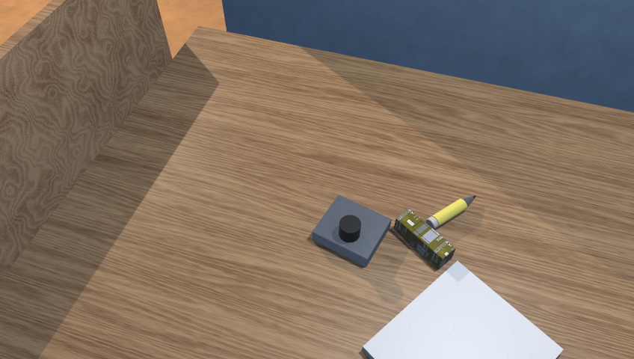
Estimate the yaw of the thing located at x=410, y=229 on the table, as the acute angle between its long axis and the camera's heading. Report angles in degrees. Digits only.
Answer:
40
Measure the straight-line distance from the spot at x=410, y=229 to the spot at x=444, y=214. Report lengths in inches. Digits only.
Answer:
2.5
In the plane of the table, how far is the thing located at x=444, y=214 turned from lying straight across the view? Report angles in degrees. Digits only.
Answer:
34
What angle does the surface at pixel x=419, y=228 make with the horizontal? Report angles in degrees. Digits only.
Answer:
0
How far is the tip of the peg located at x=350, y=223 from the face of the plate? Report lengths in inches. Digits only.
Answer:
0.9
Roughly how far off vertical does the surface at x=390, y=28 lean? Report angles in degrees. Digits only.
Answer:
0
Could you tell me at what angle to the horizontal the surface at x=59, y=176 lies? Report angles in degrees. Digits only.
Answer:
90
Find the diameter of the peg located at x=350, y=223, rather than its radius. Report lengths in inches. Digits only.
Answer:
1.1
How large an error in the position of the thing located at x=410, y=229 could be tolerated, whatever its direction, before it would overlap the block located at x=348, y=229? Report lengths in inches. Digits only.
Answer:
0.2
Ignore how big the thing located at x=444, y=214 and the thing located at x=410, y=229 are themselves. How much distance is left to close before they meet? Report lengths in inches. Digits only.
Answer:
0.5
